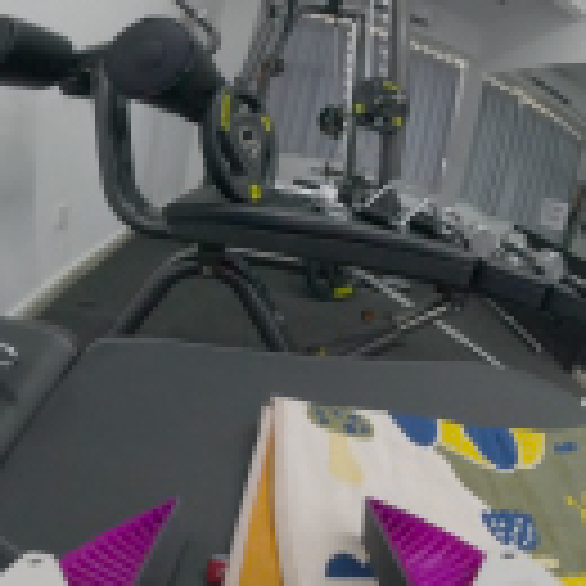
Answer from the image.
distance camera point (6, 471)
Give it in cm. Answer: around 17.7 centimeters
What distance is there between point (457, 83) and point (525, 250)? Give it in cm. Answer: around 436.8 centimeters
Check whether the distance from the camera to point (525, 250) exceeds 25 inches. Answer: yes
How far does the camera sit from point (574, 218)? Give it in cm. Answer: around 385.3 centimeters
